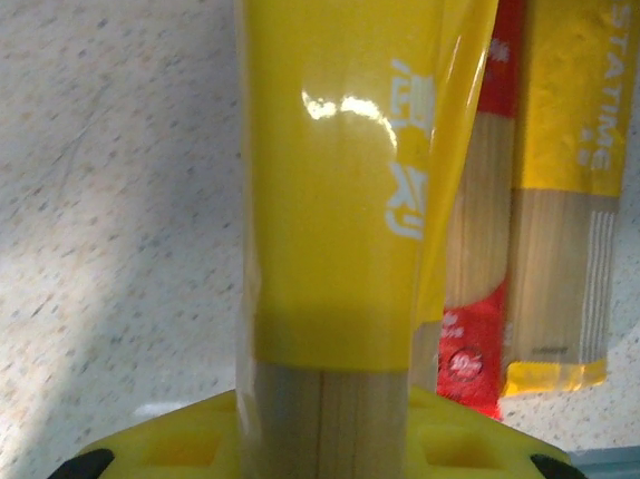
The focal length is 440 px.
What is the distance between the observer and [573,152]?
260 mm

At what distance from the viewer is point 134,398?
23.7 cm

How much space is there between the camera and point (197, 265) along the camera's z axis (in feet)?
0.79

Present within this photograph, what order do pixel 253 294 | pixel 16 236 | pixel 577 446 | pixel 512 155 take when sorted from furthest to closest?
pixel 577 446, pixel 512 155, pixel 16 236, pixel 253 294

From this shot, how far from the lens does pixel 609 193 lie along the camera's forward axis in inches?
10.82

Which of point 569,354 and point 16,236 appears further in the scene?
point 569,354

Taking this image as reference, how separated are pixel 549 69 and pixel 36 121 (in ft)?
0.94

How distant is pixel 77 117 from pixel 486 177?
8.86 inches

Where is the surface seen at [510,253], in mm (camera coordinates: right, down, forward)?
(115, 9, 263)

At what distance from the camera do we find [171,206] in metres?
0.24

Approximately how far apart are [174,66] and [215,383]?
0.584 ft

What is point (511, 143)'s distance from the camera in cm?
25.6

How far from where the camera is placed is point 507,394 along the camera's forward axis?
0.858 ft

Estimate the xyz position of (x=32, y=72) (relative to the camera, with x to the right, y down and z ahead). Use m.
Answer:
(-0.147, -0.085, 0.218)

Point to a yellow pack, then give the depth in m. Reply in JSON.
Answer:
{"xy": [335, 204], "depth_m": 0.053}

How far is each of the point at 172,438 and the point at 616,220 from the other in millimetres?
306

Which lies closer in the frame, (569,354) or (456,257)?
(456,257)

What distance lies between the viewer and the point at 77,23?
222 millimetres
